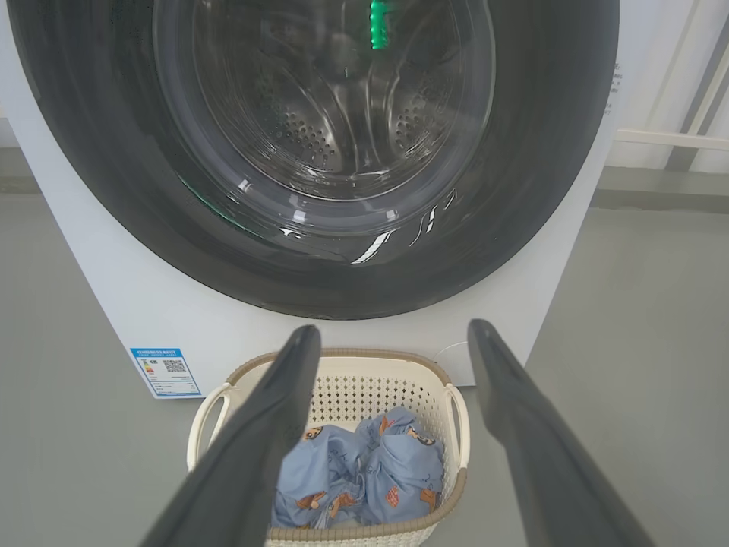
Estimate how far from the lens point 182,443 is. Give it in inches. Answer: I'd estimate 20.8 inches.
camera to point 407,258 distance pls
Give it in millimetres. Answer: Roughly 397 millimetres from the viewpoint.
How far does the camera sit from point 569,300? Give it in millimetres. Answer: 770 millimetres.
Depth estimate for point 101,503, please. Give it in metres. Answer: The depth is 0.467 metres.
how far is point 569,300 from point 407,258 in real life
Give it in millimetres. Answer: They're about 550 millimetres apart.
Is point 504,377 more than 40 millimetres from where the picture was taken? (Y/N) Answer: Y
